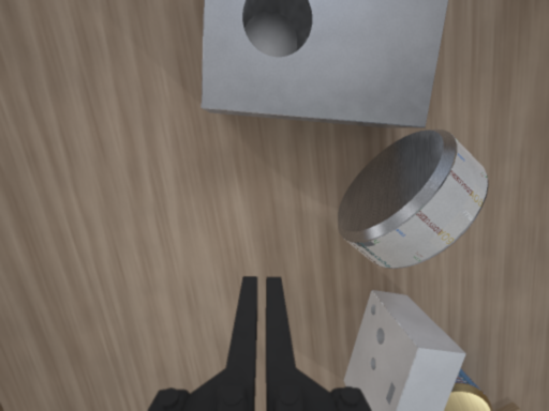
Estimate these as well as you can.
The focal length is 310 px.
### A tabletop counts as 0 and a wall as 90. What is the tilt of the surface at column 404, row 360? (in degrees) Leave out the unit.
90

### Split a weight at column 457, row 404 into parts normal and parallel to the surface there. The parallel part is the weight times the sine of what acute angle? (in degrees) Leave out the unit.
0

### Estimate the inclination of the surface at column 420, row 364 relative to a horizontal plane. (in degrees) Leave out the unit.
0

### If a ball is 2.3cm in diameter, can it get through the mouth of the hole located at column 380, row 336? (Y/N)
N

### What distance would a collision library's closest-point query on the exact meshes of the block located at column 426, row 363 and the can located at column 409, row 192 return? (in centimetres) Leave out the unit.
4.8

